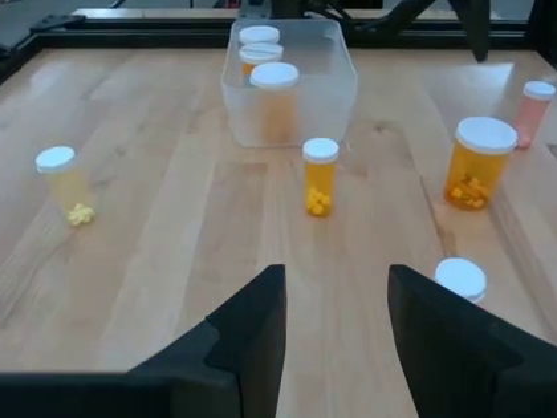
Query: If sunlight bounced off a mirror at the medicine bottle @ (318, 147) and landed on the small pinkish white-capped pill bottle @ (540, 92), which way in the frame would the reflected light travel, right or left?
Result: right
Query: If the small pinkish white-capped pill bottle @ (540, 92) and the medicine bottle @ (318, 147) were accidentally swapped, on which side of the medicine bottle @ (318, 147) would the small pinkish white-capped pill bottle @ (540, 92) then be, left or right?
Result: left
